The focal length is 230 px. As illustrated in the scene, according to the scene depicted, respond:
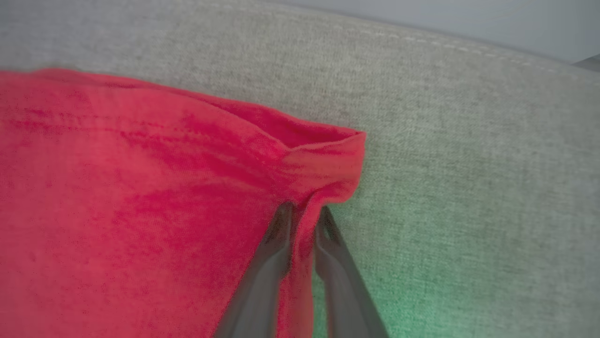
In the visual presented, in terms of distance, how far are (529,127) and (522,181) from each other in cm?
2.8

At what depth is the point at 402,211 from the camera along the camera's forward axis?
0.11 meters

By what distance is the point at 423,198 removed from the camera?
0.11m

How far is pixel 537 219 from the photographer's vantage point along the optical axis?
0.357 feet

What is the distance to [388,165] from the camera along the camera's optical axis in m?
0.11

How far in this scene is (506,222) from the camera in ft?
0.36

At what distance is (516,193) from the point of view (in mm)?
110

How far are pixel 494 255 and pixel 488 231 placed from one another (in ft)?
0.04

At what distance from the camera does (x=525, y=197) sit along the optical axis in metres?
0.11

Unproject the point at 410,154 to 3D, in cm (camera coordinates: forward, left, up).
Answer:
(11.3, -5.5, 0.7)

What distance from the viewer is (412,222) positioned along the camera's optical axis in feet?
0.36

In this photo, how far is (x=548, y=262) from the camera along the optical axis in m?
0.10

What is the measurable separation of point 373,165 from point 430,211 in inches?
1.39

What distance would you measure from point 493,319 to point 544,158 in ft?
0.27

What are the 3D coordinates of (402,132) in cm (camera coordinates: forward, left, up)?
(11.3, -5.1, 1.8)

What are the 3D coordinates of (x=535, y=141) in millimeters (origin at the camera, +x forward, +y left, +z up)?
(111, -119, 14)

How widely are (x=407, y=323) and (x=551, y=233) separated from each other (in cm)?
8.4

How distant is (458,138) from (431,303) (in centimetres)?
8.0
